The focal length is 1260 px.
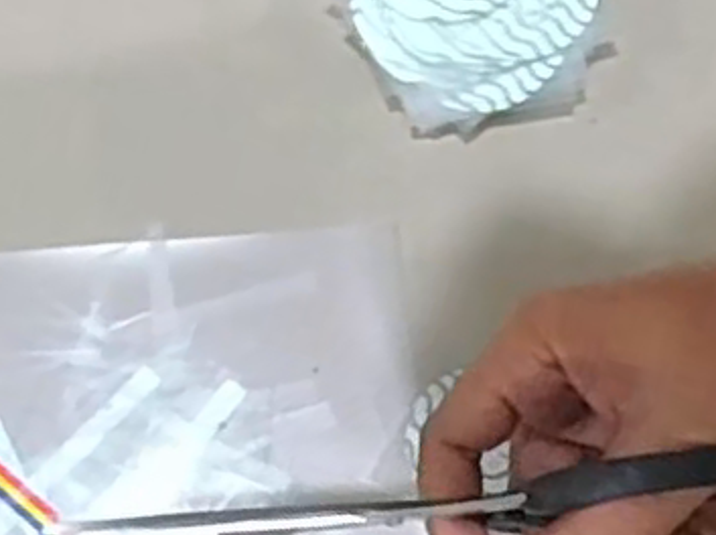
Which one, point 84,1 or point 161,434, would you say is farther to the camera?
point 84,1

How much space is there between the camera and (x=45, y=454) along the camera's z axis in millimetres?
502

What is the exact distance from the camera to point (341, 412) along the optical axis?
514 mm

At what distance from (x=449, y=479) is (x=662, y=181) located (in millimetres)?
220

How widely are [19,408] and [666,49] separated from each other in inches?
12.55

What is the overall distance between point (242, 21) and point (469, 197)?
12.8 centimetres

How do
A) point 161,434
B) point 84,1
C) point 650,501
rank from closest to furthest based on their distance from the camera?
point 650,501
point 161,434
point 84,1

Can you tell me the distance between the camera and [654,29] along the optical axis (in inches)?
22.45

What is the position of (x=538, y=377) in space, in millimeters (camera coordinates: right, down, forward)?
(53, 33, 379)

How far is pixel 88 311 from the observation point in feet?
1.698

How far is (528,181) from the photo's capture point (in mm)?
547

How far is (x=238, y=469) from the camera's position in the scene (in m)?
0.505

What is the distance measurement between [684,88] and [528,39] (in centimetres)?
8.2

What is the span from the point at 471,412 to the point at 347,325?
0.470 feet

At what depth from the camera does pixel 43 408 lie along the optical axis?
1.667ft

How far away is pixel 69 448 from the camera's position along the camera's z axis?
50.3cm

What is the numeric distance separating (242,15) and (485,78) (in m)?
0.115

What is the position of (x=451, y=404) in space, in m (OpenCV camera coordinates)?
(0.028, 0.042, 0.388)

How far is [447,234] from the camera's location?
1.753 ft

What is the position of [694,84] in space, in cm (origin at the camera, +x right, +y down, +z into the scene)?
(14.6, -8.0, 56.4)

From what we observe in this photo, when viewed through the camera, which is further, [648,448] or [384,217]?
[384,217]

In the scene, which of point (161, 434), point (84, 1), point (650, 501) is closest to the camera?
point (650, 501)

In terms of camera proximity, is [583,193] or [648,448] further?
[583,193]
